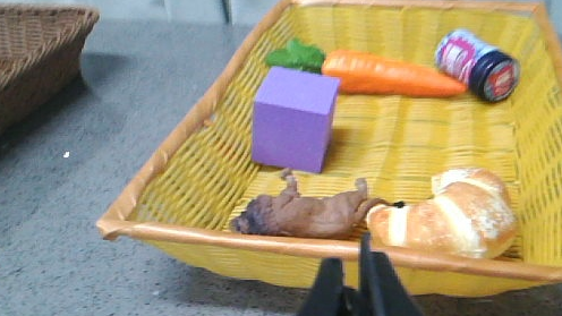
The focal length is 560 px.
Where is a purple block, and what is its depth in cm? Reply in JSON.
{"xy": [295, 102], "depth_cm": 43.4}
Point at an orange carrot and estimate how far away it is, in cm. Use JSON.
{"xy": [365, 73], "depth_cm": 54.8}
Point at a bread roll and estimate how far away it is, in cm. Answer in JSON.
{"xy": [468, 220], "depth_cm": 33.5}
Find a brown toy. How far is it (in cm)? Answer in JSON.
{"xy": [289, 214], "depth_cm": 36.6}
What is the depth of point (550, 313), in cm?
34.0
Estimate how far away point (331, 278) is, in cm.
10.1
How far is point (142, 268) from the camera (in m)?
0.382
